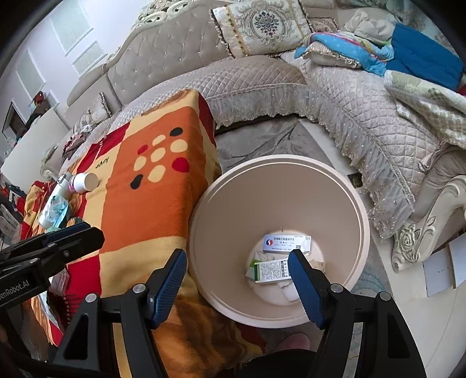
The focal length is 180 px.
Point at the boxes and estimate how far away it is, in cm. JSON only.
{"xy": [286, 243], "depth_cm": 43.7}
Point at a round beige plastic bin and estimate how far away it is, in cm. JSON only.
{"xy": [361, 221], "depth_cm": 19.4}
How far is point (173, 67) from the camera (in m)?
1.060
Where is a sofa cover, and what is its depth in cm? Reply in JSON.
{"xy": [363, 117], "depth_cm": 43.4}
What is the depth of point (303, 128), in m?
0.928
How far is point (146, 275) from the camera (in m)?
0.162
